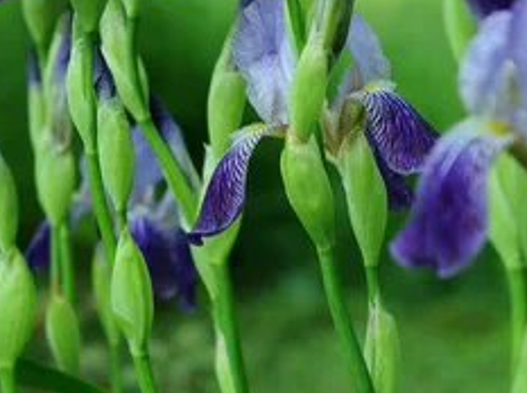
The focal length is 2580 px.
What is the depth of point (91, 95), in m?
0.939
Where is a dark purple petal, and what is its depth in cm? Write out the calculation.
Position in the image: (451, 202)
Opposite edges: (428, 265), (478, 123)
Size in pixels = √((478 - 428)² + (265 - 123)²) = 151 px
True size ≈ 4.4 cm
Distance from the camera = focal length × true size / size in pixels = 2580 × 4.4 / 151 = 75.2 cm
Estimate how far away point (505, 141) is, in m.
0.765
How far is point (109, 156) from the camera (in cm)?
94.7
